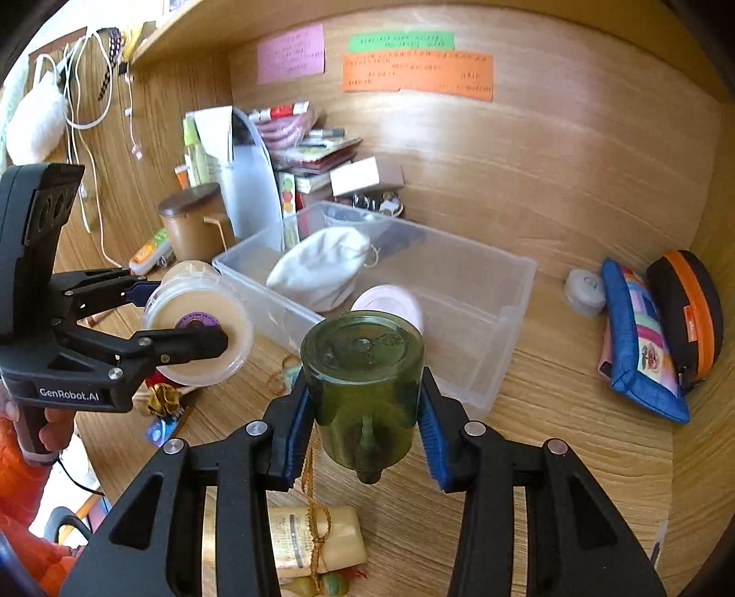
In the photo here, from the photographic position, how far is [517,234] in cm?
33.3

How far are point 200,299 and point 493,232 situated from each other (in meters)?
0.355

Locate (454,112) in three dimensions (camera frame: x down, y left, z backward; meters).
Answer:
(-0.239, -0.113, -0.280)

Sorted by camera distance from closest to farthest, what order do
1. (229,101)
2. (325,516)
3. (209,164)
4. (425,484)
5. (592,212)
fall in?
1. (325,516)
2. (425,484)
3. (592,212)
4. (209,164)
5. (229,101)

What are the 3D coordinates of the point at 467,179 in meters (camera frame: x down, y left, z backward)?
(-0.164, -0.137, -0.328)

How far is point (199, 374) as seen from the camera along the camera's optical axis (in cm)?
13.9

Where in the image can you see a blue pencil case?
(639, 340)

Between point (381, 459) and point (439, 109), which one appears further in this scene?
point (439, 109)

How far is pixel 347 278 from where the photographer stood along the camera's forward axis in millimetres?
252

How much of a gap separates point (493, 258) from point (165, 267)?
0.465m

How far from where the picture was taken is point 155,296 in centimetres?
12.0

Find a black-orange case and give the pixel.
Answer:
(689, 312)

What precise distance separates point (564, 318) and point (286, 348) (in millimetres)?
311

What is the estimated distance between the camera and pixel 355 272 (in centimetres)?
25.4

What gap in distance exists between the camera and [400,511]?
151 millimetres

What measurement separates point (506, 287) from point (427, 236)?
0.308ft

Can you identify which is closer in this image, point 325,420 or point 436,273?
point 325,420

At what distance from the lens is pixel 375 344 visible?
102 mm

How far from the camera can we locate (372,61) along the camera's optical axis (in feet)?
0.912

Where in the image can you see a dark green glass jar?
(363, 381)
